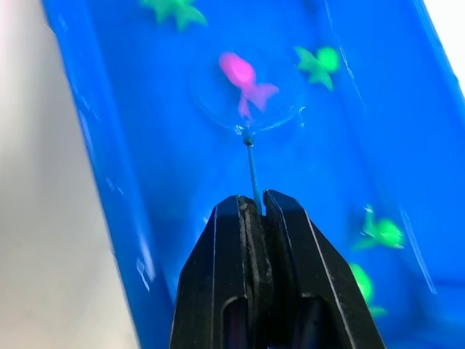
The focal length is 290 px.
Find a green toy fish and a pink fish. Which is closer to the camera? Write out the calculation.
Green toy fish: pixel (320, 65), depth: about 17.7 cm
Pink fish: pixel (237, 70), depth: about 15.5 cm
Comparison: 15.5 < 17.7
Closer: pink fish
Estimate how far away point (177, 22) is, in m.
0.15
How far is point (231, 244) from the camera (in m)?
0.06
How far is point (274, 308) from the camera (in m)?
0.06
